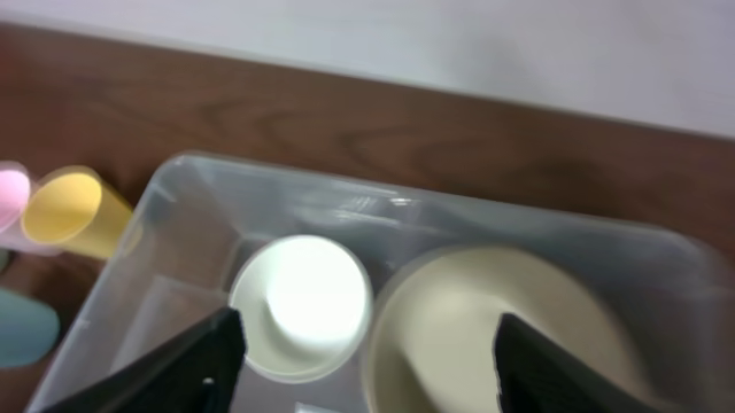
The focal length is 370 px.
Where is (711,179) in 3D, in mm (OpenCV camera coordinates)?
(354, -26, 376)

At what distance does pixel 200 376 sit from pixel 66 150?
0.55 meters

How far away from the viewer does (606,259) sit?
25.3 centimetres

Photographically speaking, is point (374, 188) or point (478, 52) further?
point (478, 52)

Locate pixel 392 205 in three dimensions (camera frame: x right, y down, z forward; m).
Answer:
(0.020, 0.001, 0.263)

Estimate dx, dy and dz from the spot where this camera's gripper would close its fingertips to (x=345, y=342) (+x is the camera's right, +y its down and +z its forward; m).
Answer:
(-0.016, 0.081, 0.218)

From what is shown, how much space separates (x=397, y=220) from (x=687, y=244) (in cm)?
18.0

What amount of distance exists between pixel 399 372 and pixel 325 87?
0.36 metres

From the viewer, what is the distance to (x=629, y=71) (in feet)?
1.17

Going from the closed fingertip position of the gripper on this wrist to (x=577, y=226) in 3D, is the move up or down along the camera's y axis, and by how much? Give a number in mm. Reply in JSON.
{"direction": "up", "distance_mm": 21}

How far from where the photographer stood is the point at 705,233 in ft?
1.16

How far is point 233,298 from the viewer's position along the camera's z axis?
1.066 feet

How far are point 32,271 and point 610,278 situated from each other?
1.853 ft

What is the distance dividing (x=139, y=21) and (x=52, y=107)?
173 mm

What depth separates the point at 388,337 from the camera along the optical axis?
0.25 meters

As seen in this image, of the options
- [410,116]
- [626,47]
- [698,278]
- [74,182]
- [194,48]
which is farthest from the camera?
[194,48]

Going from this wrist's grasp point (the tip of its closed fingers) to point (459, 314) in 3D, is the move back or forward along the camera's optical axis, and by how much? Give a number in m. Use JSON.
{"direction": "forward", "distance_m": 0.162}

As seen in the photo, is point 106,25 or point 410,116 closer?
point 410,116

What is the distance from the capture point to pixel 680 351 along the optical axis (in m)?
0.22

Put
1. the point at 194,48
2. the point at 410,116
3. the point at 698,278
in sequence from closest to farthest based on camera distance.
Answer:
1. the point at 698,278
2. the point at 410,116
3. the point at 194,48

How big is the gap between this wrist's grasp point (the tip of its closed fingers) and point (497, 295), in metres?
0.19

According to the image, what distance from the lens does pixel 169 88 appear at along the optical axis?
510 mm

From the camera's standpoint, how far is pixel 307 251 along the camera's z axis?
1.107ft

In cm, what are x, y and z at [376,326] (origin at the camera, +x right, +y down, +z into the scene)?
(0.8, 8.3, 25.6)

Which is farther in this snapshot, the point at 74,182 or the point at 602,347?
the point at 74,182

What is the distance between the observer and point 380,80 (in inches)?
18.78

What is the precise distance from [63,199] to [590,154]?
54.7 cm
